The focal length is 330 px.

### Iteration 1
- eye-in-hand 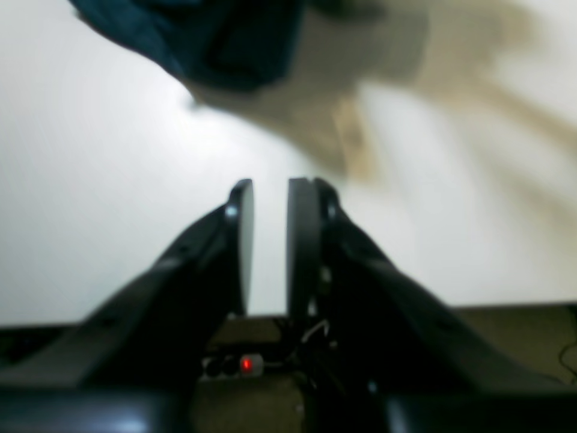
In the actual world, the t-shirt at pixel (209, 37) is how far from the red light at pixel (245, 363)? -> About 74.8 centimetres.

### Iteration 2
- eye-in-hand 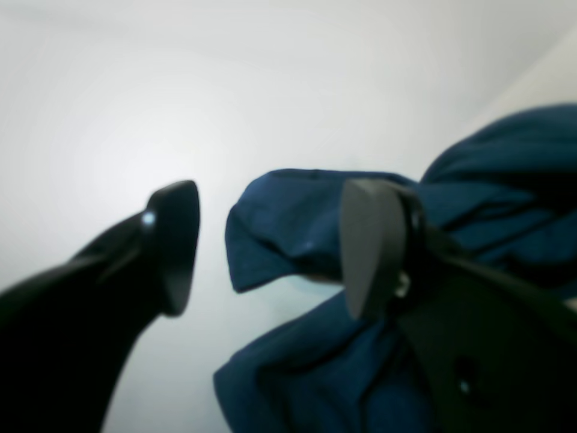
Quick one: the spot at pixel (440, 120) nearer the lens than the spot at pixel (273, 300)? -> Nope.
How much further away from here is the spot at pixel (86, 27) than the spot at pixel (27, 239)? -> About 3.9 centimetres.

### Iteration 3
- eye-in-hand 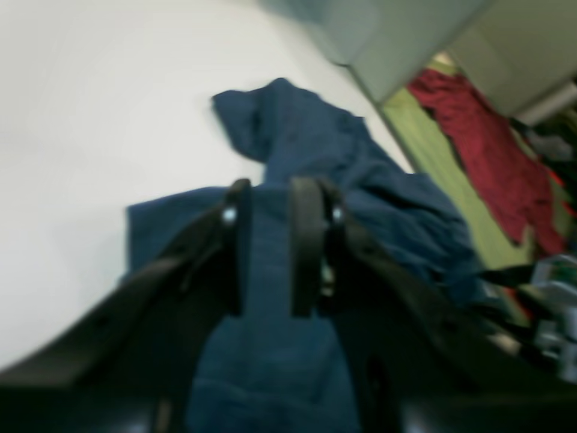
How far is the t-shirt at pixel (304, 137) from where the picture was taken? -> About 40.9 centimetres.
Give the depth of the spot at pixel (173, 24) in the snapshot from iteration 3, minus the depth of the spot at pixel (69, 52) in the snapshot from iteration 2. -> 15.1 centimetres.
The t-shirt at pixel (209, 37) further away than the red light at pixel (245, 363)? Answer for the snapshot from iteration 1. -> Nope.
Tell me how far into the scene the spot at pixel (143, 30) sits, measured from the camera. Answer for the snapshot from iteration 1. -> About 22.6 centimetres.
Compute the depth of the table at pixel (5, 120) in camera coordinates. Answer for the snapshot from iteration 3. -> About 23.3 centimetres.
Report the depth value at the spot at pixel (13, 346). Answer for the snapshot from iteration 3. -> About 17.5 centimetres.
